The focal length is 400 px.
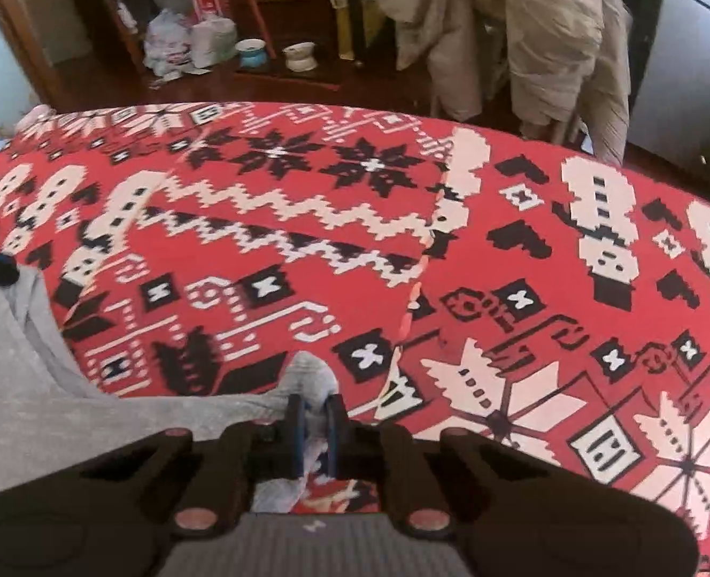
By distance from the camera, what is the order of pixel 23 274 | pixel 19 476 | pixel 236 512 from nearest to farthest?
pixel 236 512 → pixel 19 476 → pixel 23 274

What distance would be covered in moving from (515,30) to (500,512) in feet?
2.600

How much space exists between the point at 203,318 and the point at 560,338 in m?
0.207

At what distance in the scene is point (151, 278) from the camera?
0.244 metres

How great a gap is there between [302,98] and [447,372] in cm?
131.3

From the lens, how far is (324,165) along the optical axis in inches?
11.50

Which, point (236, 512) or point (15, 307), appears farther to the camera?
point (15, 307)

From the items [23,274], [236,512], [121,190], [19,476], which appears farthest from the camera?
[121,190]

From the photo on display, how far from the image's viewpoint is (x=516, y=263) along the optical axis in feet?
0.756

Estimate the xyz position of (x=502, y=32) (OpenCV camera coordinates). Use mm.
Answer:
(351, -581, 722)

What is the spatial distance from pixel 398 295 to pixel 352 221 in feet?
0.213

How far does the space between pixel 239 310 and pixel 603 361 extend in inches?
8.43

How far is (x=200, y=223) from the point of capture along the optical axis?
0.882 ft

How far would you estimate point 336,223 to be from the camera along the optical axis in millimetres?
258

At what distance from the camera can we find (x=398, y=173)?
28.1cm

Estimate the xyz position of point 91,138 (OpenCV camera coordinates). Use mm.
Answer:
(-302, -182, 365)

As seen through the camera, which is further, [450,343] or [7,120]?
[7,120]

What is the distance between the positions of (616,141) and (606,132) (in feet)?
0.092

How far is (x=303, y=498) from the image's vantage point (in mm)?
164

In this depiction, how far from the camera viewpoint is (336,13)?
1.259 metres

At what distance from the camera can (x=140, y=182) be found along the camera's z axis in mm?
304

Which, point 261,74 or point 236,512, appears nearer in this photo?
point 236,512

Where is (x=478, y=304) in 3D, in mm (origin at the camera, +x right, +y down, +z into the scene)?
(70, 8, 217)
